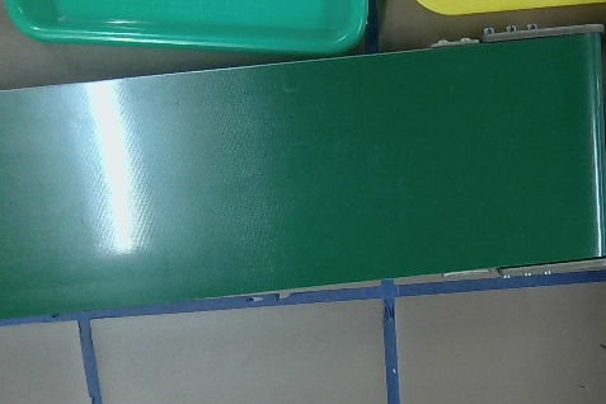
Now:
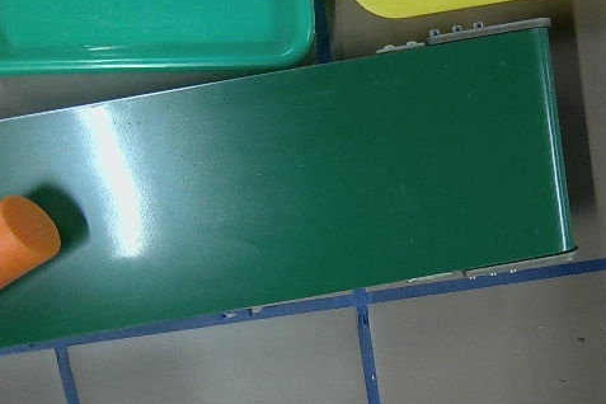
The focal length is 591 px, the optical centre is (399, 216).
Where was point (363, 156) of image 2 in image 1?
[410, 148]
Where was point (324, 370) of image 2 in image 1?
[346, 360]
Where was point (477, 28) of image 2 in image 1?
[531, 29]
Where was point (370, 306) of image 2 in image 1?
[397, 299]
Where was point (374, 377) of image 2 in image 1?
[395, 371]
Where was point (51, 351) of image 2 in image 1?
[74, 323]
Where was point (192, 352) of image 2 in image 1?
[216, 333]
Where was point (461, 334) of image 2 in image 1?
[485, 334]
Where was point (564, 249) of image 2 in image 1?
[599, 255]
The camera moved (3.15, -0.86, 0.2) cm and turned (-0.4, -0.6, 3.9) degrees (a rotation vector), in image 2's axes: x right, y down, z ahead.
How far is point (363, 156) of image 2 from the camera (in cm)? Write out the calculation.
Match in image 1: (410, 148)
Lens distortion: small
Without the rotation = (410, 148) rotated by (0.4, 0.6, -3.9) degrees = (411, 143)
Parallax in x = 411 - 363 = 48 px
Pixels from centre = 411 - 399 = 12 px
Depth = (focal length · move right - pixels from centre · move ahead) / parallax = (591 · 3.15 - 12 · 0.2) / 48 = (1861.65 - 2.4) / 48 = 1859.25 / 48 = 38.7 cm
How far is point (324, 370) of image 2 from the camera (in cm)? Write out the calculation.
Match in image 1: (346, 360)
Lens distortion: small
Without the rotation = (346, 360) rotated by (0.4, 0.6, -3.9) degrees = (362, 359)
Parallax in x = 362 - 324 = 38 px
Pixels from centre = 362 - 399 = -37 px
Depth = (focal length · move right - pixels from centre · move ahead) / parallax = (591 · 3.15 - (-37) · 0.2) / 38 = (1861.65 - (-7.4)) / 38 = 1869.05 / 38 = 49.2 cm
